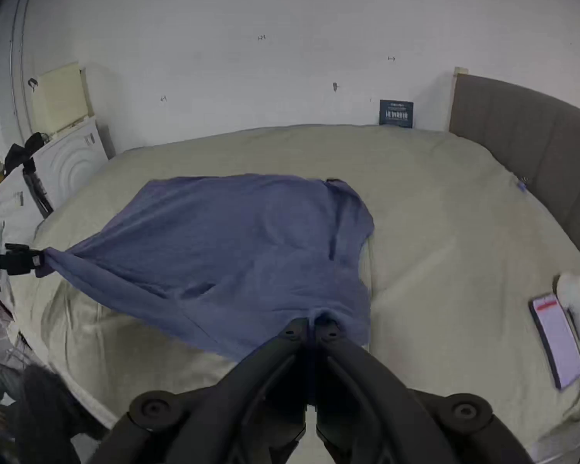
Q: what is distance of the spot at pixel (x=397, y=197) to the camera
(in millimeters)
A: 409
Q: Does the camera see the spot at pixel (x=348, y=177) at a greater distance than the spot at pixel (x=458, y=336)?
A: yes
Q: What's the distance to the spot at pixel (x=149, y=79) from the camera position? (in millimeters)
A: 933
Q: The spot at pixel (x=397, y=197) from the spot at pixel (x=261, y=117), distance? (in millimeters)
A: 891
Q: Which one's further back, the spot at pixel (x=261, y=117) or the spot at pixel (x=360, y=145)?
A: spot at pixel (x=261, y=117)
